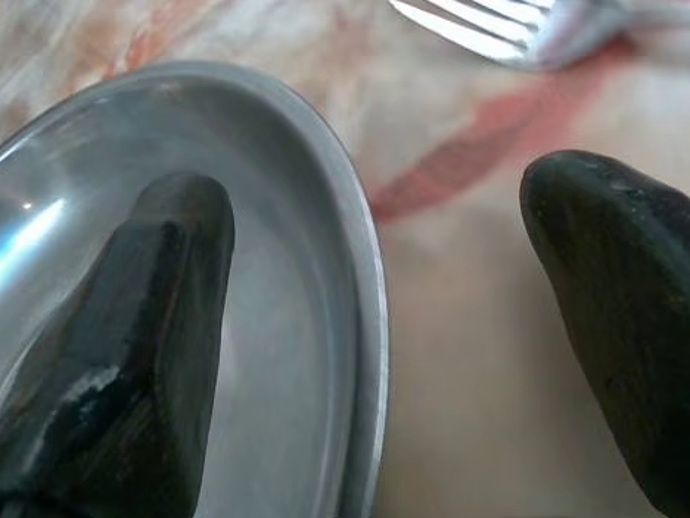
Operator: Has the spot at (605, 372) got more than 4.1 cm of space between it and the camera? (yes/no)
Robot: yes
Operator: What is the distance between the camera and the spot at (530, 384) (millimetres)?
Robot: 96 mm
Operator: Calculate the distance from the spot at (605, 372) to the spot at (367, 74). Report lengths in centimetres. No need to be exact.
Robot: 11 cm
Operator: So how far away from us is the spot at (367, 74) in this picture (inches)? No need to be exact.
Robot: 6 in
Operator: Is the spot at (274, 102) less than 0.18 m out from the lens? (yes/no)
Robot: yes
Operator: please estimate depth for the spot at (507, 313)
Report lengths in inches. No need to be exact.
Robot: 4 in
